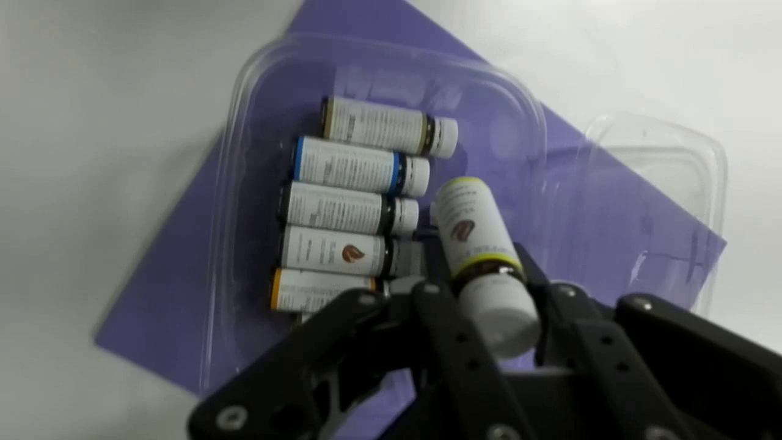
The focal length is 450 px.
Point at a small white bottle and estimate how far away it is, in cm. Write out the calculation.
Position in the image: (387, 127)
Edge pixels: (321, 115), (457, 140)
Size in pixels = sqrt((457 - 321)**2 + (140 - 115)**2) = 138 px
True size ~ 7.6 cm
Distance from the camera = focal length * true size / size in pixels = 450 * 7.6 / 138 = 24.8 cm
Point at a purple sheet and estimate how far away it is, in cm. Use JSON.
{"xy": [620, 227], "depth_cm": 29.7}
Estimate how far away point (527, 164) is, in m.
0.280
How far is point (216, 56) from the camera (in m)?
0.244
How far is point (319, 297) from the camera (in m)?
0.233
